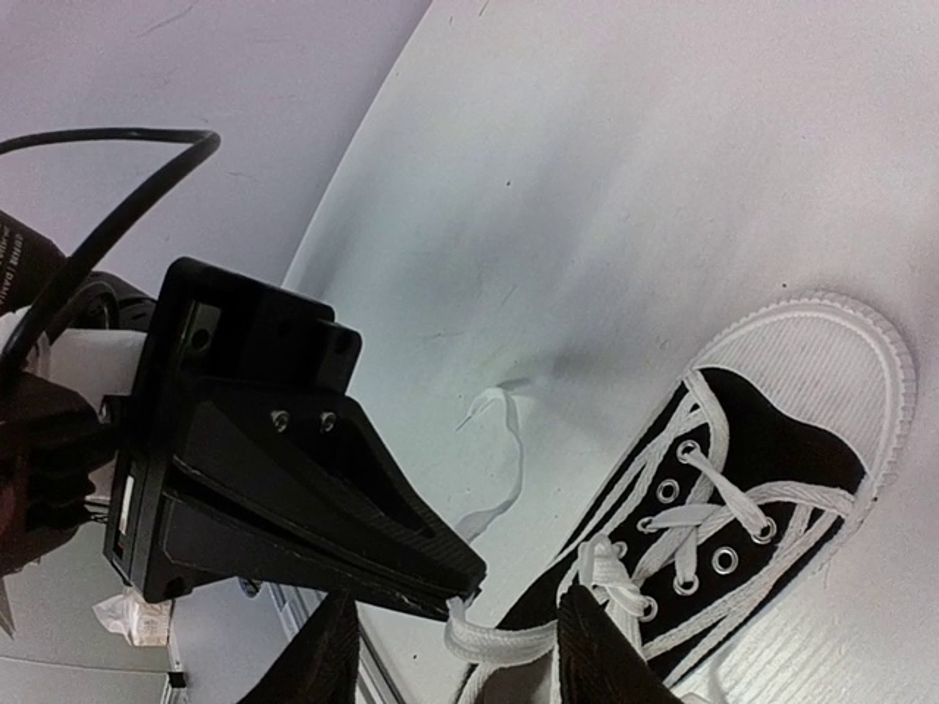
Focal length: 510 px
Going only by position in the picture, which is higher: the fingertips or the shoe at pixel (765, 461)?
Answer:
The shoe at pixel (765, 461)
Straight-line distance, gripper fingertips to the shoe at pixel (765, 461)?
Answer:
Approx. 108 mm
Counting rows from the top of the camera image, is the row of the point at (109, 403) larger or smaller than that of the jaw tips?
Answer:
Smaller
